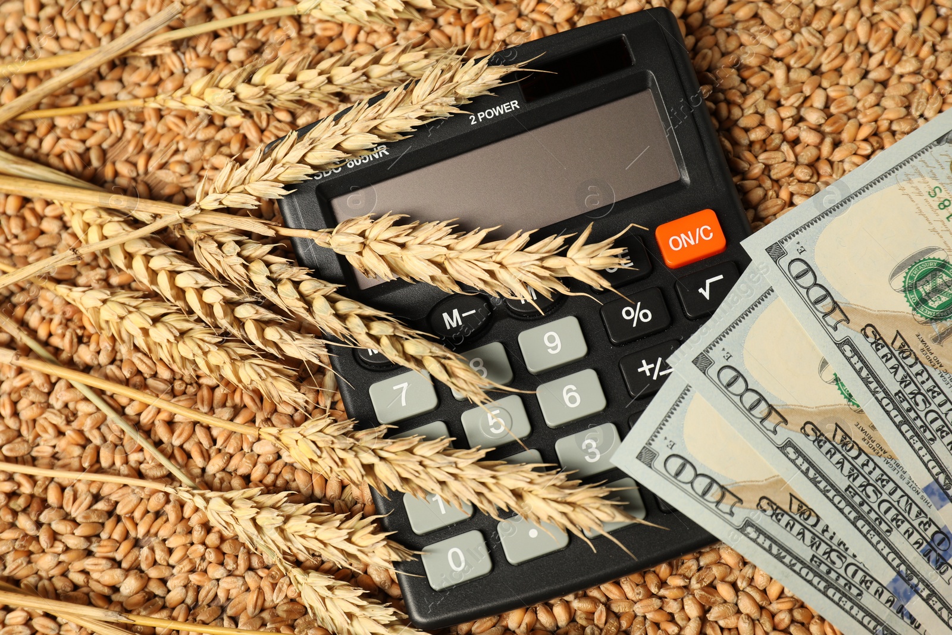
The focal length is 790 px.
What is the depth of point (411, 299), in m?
0.199
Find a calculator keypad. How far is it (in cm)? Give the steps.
Position in the image: (551, 399)
Opposite edges: (417, 547), (726, 262)
Size in the image = √((726 − 417)² + (547 − 262)²) = 420 px
True size ≈ 10.3 cm
Depth = focal length × true size / size in the image = 790 × 10.3 / 420 = 19.4 cm
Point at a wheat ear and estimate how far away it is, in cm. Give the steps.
Position in the image: (280, 84)
Opposite edges: (21, 118), (459, 57)
Size in the image = √((459 − 21)² + (118 − 57)²) = 442 px
True size ≈ 11.9 cm
Depth = focal length × true size / size in the image = 790 × 11.9 / 442 = 21.3 cm
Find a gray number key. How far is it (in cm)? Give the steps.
Position in the image: (403, 397)
Opposite edges: (373, 404), (435, 390)
Size in the image = √((435 − 373)² + (404 − 390)²) = 64 px
True size ≈ 1.6 cm
Depth = focal length × true size / size in the image = 790 × 1.6 / 64 = 19.8 cm
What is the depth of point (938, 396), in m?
0.197
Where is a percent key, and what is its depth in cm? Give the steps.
Position in the image: (636, 316)
Opposite edges: (604, 327), (666, 306)
Size in the image = √((666 − 604)² + (327 − 306)²) = 65 px
True size ≈ 1.6 cm
Depth = focal length × true size / size in the image = 790 × 1.6 / 65 = 19.4 cm
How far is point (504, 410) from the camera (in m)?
0.191
